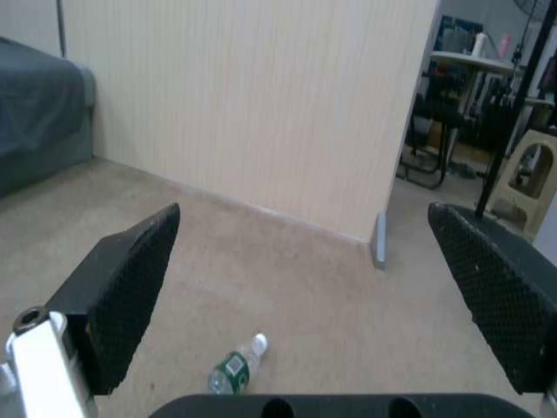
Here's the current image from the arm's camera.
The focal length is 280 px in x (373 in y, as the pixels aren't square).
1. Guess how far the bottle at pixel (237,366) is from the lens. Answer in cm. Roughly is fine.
52 cm
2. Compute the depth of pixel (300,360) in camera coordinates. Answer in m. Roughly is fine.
0.63 m
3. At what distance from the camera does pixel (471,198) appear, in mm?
2002 mm
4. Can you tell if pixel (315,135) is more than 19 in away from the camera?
yes
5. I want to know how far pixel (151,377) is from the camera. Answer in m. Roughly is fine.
0.54 m
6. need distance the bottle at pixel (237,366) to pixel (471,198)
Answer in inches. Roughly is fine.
82 in
